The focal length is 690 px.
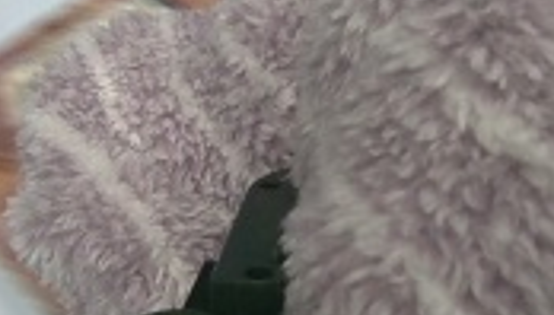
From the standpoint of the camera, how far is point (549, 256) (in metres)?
0.062

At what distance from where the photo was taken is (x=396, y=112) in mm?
72

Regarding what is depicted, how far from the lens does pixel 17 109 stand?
160 mm

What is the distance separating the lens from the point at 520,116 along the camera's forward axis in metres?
0.067

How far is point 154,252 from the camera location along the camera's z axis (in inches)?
3.76

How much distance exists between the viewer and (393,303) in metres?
0.063

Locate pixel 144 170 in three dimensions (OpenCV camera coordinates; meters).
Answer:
(-0.018, 0.002, 0.100)

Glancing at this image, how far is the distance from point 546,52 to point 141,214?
0.187 ft

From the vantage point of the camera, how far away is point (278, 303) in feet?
0.232

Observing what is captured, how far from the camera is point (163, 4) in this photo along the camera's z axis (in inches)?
6.58

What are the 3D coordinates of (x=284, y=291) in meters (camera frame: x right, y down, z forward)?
(0.001, 0.014, 0.071)

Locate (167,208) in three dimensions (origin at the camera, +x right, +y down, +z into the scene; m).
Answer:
(-0.015, 0.007, 0.098)

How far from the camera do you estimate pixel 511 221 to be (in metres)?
0.063
